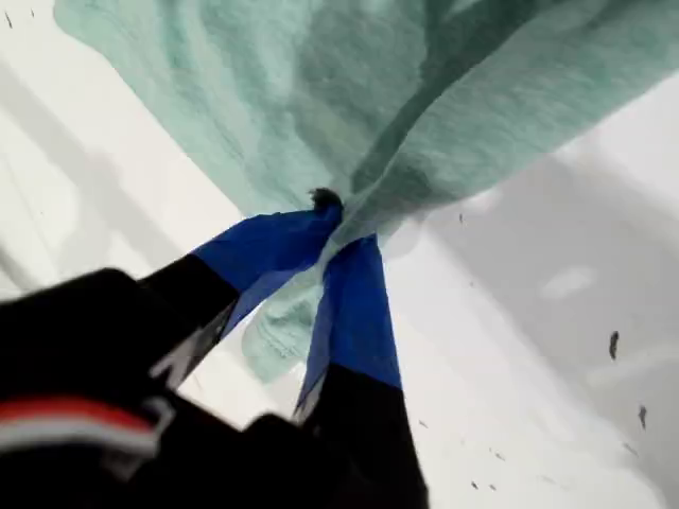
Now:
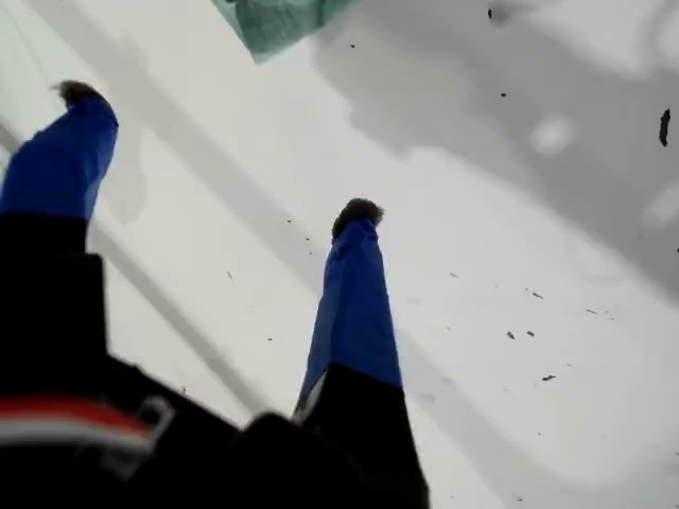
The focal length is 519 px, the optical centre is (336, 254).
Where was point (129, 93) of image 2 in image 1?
[105, 213]
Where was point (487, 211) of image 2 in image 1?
[443, 357]
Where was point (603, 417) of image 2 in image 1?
out of view
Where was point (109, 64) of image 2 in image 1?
[85, 186]
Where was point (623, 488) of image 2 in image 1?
out of view
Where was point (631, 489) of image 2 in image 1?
out of view
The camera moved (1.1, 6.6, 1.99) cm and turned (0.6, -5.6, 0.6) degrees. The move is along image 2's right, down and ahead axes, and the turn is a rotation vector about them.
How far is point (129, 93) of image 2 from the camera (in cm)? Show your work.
Same point in image 1: (105, 213)
Lens distortion: small
Corrected for the turn = (105, 213) rotated by (-0.6, 5.6, -0.6) degrees = (163, 222)
Parallax in y = 222 - 93 = 129 px
Pixels from centre = 222 - 254 = -32 px
Depth = (focal length · move down - pixels from centre · move ahead) / parallax = (519 · 6.6 - (-32) · 1.99) / 129 = (3425.4 - (-63.68)) / 129 = 3489.08 / 129 = 27.0 cm
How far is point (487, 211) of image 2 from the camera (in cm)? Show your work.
Same point in image 1: (443, 357)
Lens distortion: small
Corrected for the turn = (443, 357) rotated by (-0.6, 5.6, -0.6) degrees = (499, 364)
Parallax in y = 364 - 211 = 153 px
Pixels from centre = 364 - 254 = 110 px
Depth = (focal length · move down - pixels from centre · move ahead) / parallax = (519 · 6.6 - 110 · 1.99) / 153 = (3425.4 - 218.9) / 153 = 3206.5 / 153 = 21.0 cm
